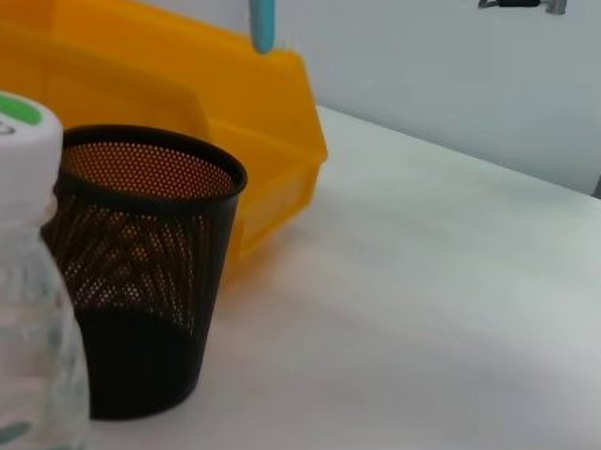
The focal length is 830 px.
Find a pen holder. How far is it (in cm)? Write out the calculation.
Location: (147, 275)
Edge pixels: (98, 418), (161, 130)
Apparent span = √((161 − 98)² + (418 − 130)²) = 295 px
True span ≈ 13.0 cm
Distance from the camera = focal length × true span ÷ apparent span = 830 × 13.0 ÷ 295 = 36.6 cm
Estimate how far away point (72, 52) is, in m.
0.43
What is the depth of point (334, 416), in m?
0.39
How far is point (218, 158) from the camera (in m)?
0.39
